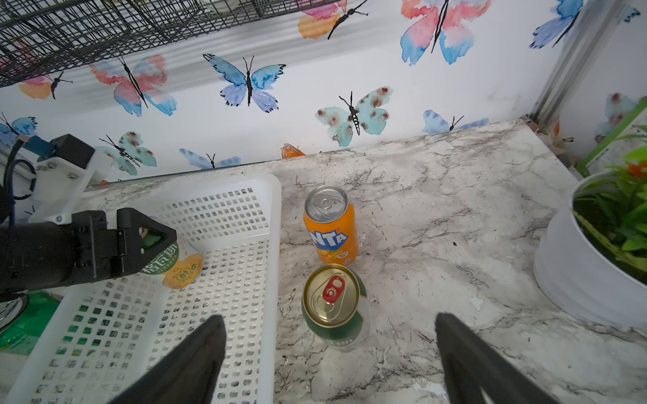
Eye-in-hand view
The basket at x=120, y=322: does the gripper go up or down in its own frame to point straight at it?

down

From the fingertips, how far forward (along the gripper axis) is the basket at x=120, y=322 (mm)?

136 mm

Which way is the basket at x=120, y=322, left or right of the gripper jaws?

left

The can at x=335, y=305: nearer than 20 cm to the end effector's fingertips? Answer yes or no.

yes

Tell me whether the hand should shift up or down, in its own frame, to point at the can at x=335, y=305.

down

